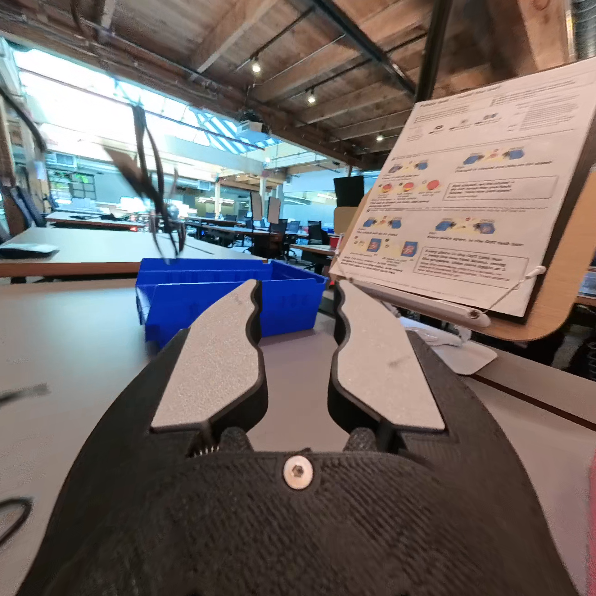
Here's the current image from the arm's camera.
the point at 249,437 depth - 22.7 centimetres
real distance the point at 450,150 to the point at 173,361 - 55.0 centimetres
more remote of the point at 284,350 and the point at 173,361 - the point at 284,350
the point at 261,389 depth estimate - 7.3 centimetres
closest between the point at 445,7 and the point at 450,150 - the point at 450,150
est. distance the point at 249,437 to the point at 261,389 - 18.7 centimetres
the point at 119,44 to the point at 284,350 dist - 591.4 centimetres
